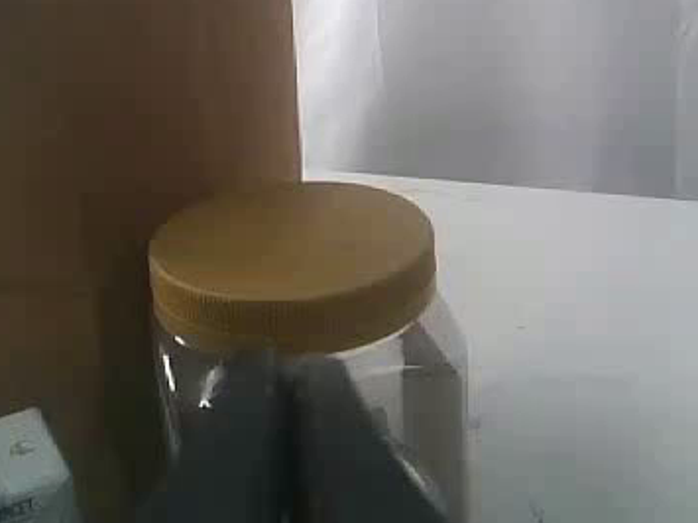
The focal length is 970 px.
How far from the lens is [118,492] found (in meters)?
0.395

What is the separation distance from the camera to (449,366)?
0.319 metres

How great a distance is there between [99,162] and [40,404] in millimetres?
104

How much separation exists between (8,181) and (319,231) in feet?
0.365

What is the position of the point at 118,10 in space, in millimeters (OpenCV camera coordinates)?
(-77, -84, 315)

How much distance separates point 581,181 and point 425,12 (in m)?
0.190

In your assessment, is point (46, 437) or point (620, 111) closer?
point (46, 437)

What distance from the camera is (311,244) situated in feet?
1.017

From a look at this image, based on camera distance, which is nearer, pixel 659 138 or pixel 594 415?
pixel 594 415

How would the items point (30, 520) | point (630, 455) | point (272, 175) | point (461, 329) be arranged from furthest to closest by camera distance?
point (461, 329) → point (630, 455) → point (272, 175) → point (30, 520)

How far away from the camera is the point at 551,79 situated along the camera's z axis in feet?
2.578

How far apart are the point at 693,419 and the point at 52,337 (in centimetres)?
29.8

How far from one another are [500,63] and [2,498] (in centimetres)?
59.5

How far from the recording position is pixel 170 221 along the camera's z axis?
0.333 m

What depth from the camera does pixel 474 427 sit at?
480 millimetres

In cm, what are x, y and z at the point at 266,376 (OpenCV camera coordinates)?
(-0.9, 1.3, 10.9)

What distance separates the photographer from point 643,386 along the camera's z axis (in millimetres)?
504

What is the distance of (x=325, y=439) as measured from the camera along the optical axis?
97mm

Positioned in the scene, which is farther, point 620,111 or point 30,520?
point 620,111

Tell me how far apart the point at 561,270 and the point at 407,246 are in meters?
0.337

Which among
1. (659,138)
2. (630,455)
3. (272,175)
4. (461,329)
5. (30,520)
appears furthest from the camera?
(659,138)

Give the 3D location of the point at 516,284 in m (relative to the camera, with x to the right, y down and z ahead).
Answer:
(0.102, 0.013, 0.606)

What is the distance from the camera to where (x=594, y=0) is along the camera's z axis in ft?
2.448
